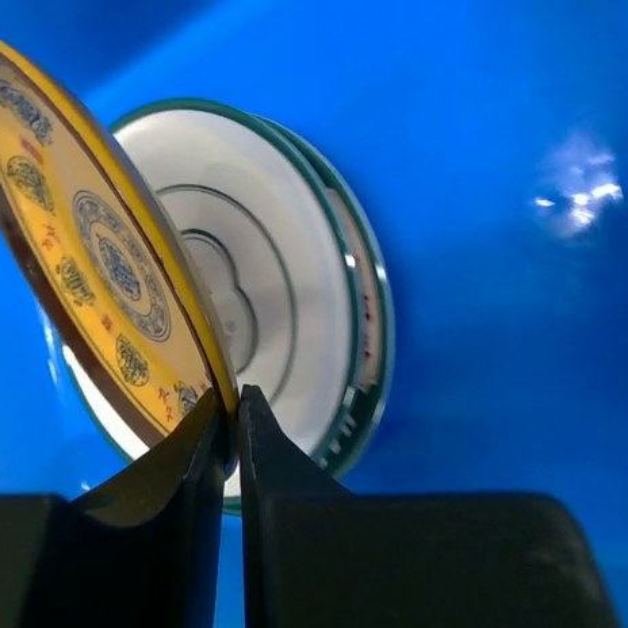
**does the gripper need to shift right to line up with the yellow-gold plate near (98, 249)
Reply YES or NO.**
NO

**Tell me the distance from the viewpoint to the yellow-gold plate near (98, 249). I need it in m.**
0.179

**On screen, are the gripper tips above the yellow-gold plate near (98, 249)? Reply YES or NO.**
NO

